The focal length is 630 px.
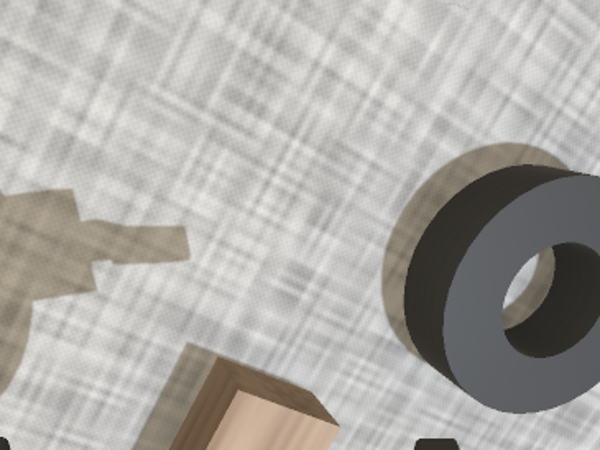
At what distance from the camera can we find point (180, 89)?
5.65 inches

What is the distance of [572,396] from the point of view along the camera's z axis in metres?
0.185

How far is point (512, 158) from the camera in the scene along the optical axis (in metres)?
0.181

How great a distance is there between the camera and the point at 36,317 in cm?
14.2

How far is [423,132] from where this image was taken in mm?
169

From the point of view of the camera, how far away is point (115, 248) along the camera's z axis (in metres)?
0.146

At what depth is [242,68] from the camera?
0.485 ft

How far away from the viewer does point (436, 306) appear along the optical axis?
164 mm

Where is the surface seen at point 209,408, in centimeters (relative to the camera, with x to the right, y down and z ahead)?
(-2.3, 4.6, 15.4)

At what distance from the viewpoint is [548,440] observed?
21.4 centimetres
